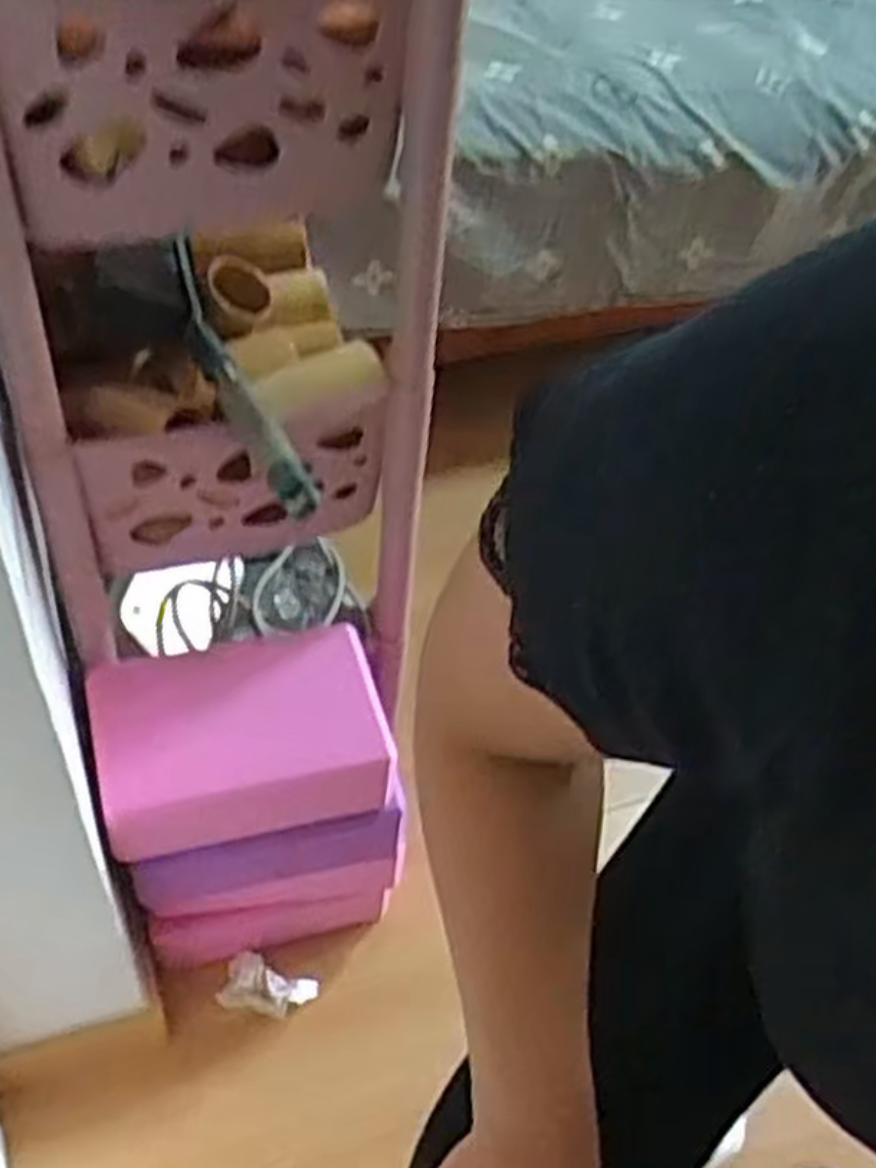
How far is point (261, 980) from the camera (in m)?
0.989
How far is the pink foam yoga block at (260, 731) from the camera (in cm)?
90.8
